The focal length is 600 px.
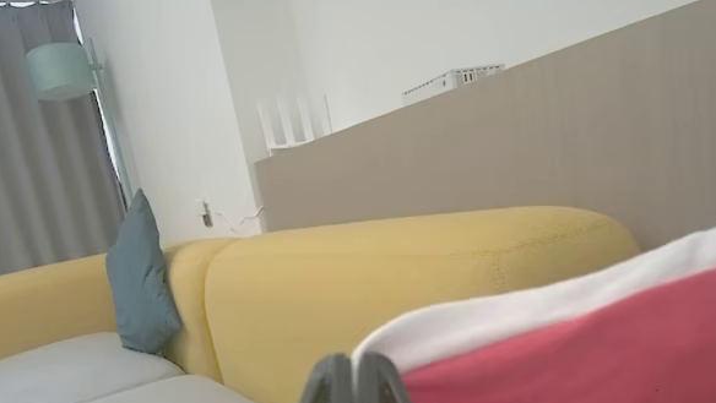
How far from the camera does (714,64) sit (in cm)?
75.2

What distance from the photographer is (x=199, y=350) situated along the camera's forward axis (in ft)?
5.550

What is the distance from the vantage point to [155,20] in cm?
248.1

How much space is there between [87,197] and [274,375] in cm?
277.7

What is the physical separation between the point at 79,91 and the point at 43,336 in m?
1.330

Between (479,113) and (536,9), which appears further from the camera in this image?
(536,9)

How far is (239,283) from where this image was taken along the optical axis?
1373 millimetres

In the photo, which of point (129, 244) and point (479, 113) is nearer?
point (479, 113)

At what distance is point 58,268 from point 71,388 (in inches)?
47.00

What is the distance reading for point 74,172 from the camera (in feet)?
11.737

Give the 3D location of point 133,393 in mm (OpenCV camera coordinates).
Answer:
(-560, 473, 1421)

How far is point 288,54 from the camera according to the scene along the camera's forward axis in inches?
81.90

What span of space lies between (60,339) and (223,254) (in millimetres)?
1439

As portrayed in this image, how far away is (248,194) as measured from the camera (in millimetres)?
2024

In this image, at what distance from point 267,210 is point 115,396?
756mm

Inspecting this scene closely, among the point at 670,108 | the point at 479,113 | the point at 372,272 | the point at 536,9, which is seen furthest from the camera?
the point at 536,9

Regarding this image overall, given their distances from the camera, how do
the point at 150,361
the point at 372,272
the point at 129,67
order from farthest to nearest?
the point at 129,67
the point at 150,361
the point at 372,272

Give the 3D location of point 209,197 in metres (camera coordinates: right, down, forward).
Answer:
(-0.574, -0.009, 2.355)

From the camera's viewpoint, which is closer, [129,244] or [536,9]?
[536,9]

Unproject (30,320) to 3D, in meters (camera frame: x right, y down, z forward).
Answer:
(-1.411, 0.503, 2.500)

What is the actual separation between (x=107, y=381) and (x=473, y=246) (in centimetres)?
127.9

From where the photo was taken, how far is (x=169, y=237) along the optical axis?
295.7 centimetres

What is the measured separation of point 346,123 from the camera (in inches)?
77.51
